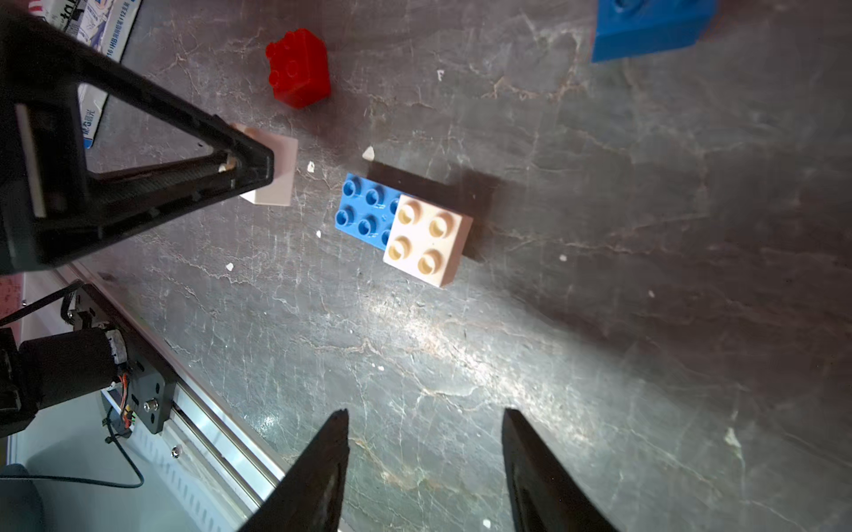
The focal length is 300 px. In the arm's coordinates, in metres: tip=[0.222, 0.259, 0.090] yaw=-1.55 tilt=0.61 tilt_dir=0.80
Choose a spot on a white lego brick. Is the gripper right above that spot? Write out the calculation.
White lego brick: at (430, 229)
Where the gripper would land: (485, 353)
Gap right in the picture: about -0.014 m
Gap up in the picture: about 0.062 m
Picture right, in the arm's axes = (cos(yaw), sin(yaw)) = (cos(-1.55), sin(-1.55)) = (0.021, -1.000)
Picture up, in the arm's axes = (-sin(yaw), cos(yaw)) = (1.000, 0.021)
Move = gap right * picture right + gap up * picture up = -0.014 * (0.021, -1.000) + 0.062 * (1.000, 0.021) = (0.062, 0.015) m
Goal = tip + move = (0.222, 0.259) + (0.062, 0.015) = (0.284, 0.274) m
Length of the move = sqrt(0.062^2 + 0.015^2) = 0.064 m
Lined up (within 0.02 m)? 0.064 >= 0.02, so no
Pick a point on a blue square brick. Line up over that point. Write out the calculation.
Blue square brick: at (365, 215)
Where the gripper would land: (485, 353)
Gap right in the picture: about -0.064 m
Gap up in the picture: about 0.071 m
Picture right, in the arm's axes = (cos(yaw), sin(yaw)) = (cos(-1.55), sin(-1.55)) = (0.021, -1.000)
Picture up, in the arm's axes = (-sin(yaw), cos(yaw)) = (1.000, 0.021)
Move = gap right * picture right + gap up * picture up = -0.064 * (0.021, -1.000) + 0.071 * (1.000, 0.021) = (0.070, 0.065) m
Goal = tip + move = (0.222, 0.259) + (0.070, 0.065) = (0.292, 0.324) m
Length of the move = sqrt(0.070^2 + 0.065^2) = 0.096 m
Lined up already (within 0.02 m)? 0.096 >= 0.02, so no
